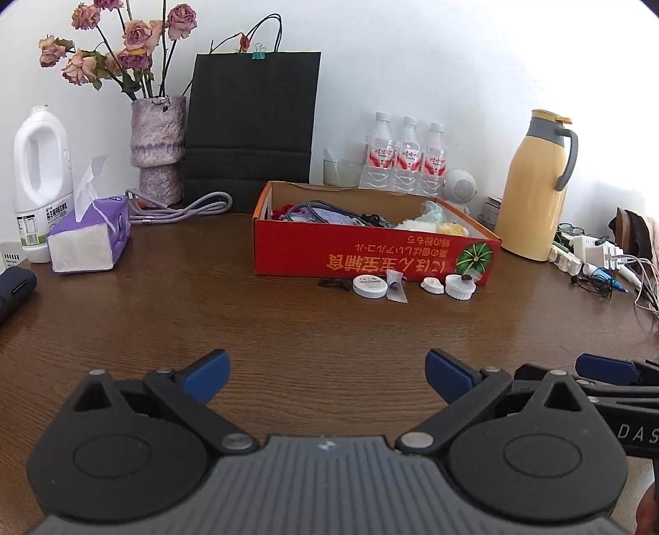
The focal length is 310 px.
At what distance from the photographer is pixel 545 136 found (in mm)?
455

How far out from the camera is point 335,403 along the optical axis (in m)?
0.213

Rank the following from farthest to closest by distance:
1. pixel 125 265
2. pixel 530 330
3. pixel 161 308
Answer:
1. pixel 125 265
2. pixel 530 330
3. pixel 161 308

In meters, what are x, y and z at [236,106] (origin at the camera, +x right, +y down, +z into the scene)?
(-0.175, -0.322, 0.503)

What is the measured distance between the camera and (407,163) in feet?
2.024

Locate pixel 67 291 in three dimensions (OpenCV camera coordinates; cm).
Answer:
(-32.4, 1.9, 28.0)

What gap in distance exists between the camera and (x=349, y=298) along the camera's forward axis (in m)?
0.345

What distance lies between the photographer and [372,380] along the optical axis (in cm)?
23.6

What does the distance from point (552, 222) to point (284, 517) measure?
0.677m

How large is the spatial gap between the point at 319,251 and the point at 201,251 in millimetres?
180

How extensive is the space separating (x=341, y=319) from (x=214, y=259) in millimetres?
199

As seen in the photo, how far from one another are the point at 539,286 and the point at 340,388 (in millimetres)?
412

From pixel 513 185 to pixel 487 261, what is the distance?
0.271 m

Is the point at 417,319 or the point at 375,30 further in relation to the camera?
the point at 375,30

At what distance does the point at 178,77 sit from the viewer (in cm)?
54.0

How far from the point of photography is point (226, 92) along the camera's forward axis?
489 mm

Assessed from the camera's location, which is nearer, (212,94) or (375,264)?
(375,264)

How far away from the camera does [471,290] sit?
1.192 feet

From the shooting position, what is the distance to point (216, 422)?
64 millimetres

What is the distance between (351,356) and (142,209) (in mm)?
560

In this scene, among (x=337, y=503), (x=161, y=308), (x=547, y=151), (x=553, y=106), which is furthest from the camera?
(x=553, y=106)

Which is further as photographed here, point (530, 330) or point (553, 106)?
point (553, 106)

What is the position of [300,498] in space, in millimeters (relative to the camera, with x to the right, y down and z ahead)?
(-5, 38, 43)
